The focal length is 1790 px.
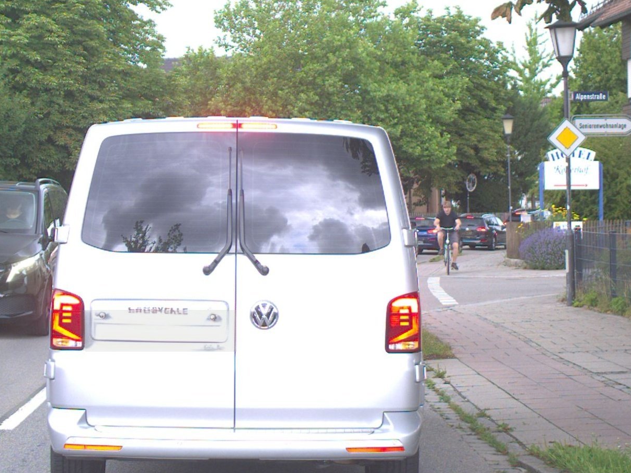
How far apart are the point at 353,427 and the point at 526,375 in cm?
833

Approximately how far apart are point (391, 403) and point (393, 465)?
0.29 metres

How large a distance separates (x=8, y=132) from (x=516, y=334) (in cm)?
3200

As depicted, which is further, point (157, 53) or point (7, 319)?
point (157, 53)

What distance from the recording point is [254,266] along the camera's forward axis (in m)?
8.31

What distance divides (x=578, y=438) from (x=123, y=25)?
4608 centimetres

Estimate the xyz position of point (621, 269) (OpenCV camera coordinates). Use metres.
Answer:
(4.56, 0.49, 26.87)

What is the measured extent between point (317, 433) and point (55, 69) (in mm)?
46926

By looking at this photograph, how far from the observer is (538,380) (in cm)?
1594

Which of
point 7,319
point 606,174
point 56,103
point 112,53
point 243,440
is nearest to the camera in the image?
point 243,440

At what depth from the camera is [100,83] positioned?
183ft

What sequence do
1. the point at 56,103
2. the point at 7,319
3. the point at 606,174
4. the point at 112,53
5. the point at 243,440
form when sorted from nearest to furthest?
the point at 243,440
the point at 7,319
the point at 606,174
the point at 56,103
the point at 112,53

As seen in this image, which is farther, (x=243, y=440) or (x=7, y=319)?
(x=7, y=319)

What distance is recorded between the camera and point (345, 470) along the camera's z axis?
8.44m

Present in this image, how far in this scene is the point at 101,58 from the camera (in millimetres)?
55078

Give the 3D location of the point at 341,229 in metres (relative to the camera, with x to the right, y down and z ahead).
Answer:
(0.12, -0.03, 8.29)

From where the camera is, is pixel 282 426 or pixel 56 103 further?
pixel 56 103

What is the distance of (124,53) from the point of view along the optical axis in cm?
5573

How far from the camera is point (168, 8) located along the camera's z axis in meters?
60.5

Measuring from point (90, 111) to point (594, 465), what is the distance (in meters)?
47.0

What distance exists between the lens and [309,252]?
27.4ft

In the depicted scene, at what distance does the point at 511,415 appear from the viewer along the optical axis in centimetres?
1350

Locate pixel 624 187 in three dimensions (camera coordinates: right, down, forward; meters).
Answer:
(8.65, -1.37, 50.50)
